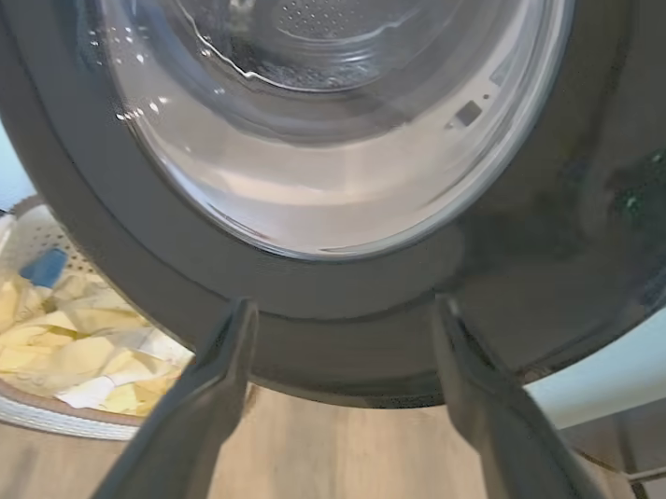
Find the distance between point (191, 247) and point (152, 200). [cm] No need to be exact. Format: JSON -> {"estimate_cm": 4}
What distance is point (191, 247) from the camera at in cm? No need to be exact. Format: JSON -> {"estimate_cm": 27}
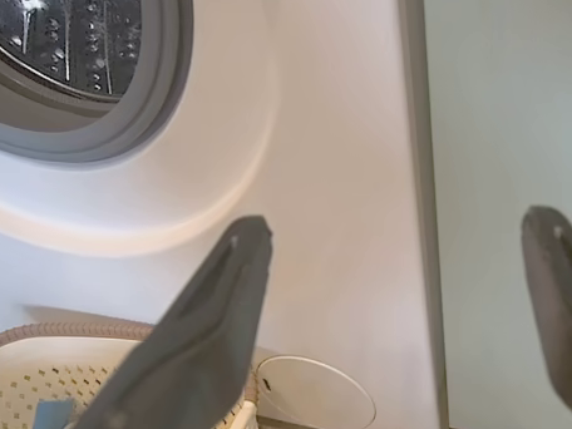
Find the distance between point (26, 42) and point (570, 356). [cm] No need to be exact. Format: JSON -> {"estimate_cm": 61}
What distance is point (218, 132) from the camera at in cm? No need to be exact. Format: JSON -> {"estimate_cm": 42}
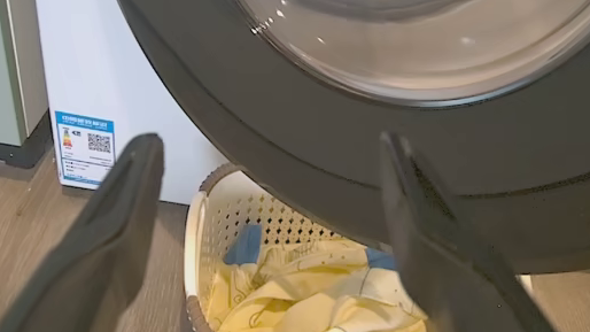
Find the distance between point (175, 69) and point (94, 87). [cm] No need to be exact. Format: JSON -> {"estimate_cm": 15}
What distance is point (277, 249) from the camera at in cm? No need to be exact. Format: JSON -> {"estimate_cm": 63}
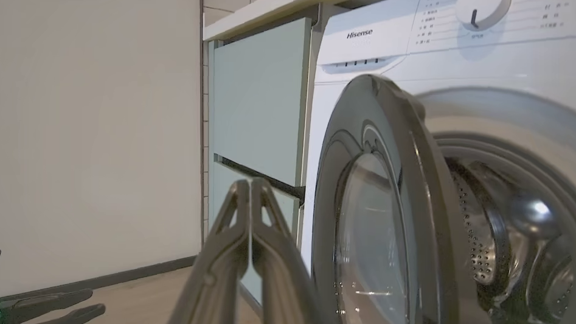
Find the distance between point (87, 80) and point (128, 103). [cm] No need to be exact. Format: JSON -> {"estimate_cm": 15}
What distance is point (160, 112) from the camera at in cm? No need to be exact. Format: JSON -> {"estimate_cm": 107}
